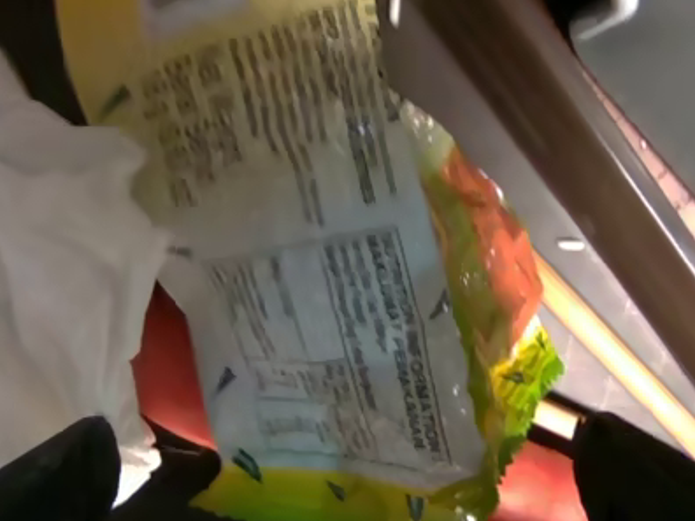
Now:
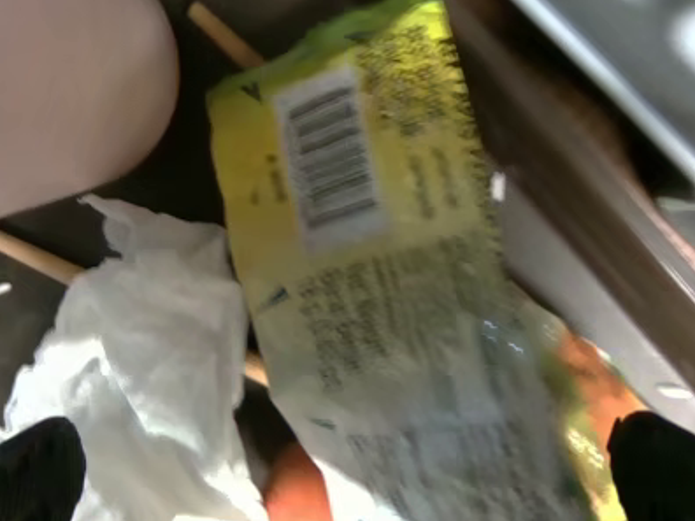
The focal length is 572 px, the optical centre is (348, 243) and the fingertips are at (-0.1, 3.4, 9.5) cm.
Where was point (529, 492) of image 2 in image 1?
[399, 307]
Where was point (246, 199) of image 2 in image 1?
out of view
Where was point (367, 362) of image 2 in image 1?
[223, 171]
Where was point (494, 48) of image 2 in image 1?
out of view
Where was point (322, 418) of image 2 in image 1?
[176, 245]
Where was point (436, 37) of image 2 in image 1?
out of view
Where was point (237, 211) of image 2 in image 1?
out of view
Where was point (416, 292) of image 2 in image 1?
[279, 80]
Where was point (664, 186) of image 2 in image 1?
[576, 11]
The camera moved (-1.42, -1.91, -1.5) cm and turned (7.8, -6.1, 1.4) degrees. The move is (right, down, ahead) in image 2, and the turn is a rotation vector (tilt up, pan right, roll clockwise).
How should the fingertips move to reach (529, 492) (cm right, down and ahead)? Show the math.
Match in image 1: (399, 307)
Lens distortion: small
Without the rotation = (399, 307) rotated by (-7.8, 6.1, -1.4) degrees = (466, 387)
Shift in y = 387 - 492 = -105 px
Pixels from centre = 387 - 243 = 144 px
Depth = (focal length × move down - pixels from centre × move ahead) / shift = (572 × (-1.91) - 144 × (-1.5)) / (-105) = (-1092.52 - (-216)) / (-105) = -876.52 / (-105) = 8.3 cm
Right of the camera = (x - centre x) × depth / focal length = (529 - 348) × 8.3 / 572 = 2.6 cm
Down from the camera = (y - centre y) × depth / focal length = (492 - 243) × 8.3 / 572 = 3.6 cm
Offset = (right, down, depth) - fingertips = (2.6, 3.6, 8.3) - (-0.1, 3.4, 9.5) = (2.7, 0.2, -1.2) cm
If I closed now, would that point be between the fingertips? maybe
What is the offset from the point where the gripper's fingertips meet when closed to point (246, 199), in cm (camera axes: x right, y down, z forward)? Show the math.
Match in image 1: out of view, so can't triangulate
Estimated depth ≈ 10.6 cm
Right of the camera = (x - centre x) × depth / focal length = (246 - 348) × 10.6 / 572 = -1.9 cm
Down from the camera = (y - centre y) × depth / focal length = (199 - 243) × 10.6 / 572 = -0.8 cm
Offset = (right, down, depth) - fingertips = (-1.9, -0.8, 10.6) - (-0.1, 3.4, 9.5) = (-1.8, -4.2, 1.1) cm
If I closed now, would that point be between the fingertips? no
